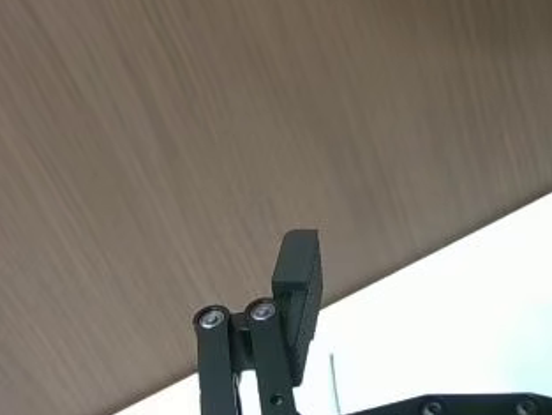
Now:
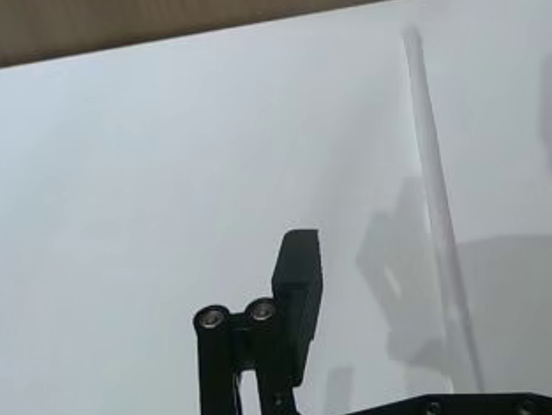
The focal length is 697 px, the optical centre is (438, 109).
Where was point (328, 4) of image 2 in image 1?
hidden
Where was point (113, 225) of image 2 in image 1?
out of view
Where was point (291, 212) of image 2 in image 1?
out of view
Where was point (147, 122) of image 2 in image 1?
out of view
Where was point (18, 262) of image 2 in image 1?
out of view
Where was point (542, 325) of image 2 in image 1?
out of view
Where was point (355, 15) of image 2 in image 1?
hidden
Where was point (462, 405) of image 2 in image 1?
on the gripper
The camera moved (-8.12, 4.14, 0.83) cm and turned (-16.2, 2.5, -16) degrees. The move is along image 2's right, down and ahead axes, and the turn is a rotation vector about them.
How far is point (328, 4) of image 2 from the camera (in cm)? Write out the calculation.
Match in image 1: hidden, so can't triangulate
Depth by eye ≈ 40.5 cm
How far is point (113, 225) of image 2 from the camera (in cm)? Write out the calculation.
Match in image 1: out of view, so can't triangulate
Depth by eye ≈ 28.2 cm
